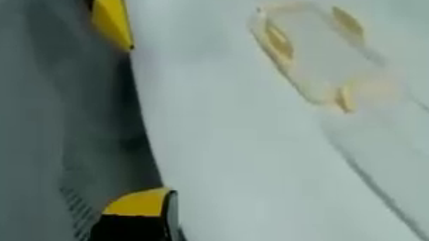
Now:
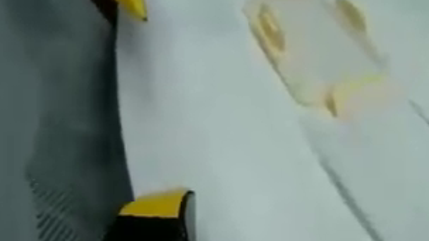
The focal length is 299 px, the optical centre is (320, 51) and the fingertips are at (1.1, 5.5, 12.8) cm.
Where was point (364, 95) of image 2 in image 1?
[369, 92]
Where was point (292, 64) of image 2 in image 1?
[299, 69]
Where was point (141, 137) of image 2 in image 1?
[168, 145]
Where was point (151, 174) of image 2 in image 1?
[181, 177]
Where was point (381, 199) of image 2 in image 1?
[400, 179]
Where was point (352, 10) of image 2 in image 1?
[349, 20]
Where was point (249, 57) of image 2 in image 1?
[258, 67]
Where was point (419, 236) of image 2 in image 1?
out of view
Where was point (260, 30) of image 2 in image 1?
[268, 42]
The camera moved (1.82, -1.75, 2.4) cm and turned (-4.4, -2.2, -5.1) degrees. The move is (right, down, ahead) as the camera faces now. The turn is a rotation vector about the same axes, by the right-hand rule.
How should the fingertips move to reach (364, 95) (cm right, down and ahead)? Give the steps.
Same point in image 1: (369, 92)
Lens distortion: small
Without the rotation = (369, 92) rotated by (4.4, 2.2, 5.1) degrees = (378, 74)
Disparity in y = 74 - 95 = -21 px
Pixels from centre = 74 - 51 = 23 px
Depth = (focal length × move down - pixels from centre × move ahead) / disparity = (299 × (-1.75) - 23 × 2.4) / (-21) = (-523.25 - 55.2) / (-21) = -578.45 / (-21) = 27.5 cm
Right of the camera = (x - centre x) × depth / focal length = (364 - 320) × 27.5 / 299 = 4.0 cm
Down from the camera = (y - centre y) × depth / focal length = (95 - 51) × 27.5 / 299 = 4.0 cm
From the fingertips = (right, down, depth) - fingertips = (4.0, 4.0, 27.5) - (1.1, 5.5, 12.8) = (2.9, -1.5, 14.7) cm
If I closed now, would that point be between the fingertips? no
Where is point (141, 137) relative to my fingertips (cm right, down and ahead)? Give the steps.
Same point in image 1: (168, 145)
Lens distortion: too large to triangulate
Depth by eye ≈ 19.9 cm
Right of the camera ≈ -14.1 cm
Down from the camera ≈ 6.8 cm
From the fingertips = (right, down, depth) - fingertips = (-14.1, 6.8, 19.9) - (1.1, 5.5, 12.8) = (-15.2, 1.3, 7.1) cm
If I closed now, would that point be between the fingertips? no
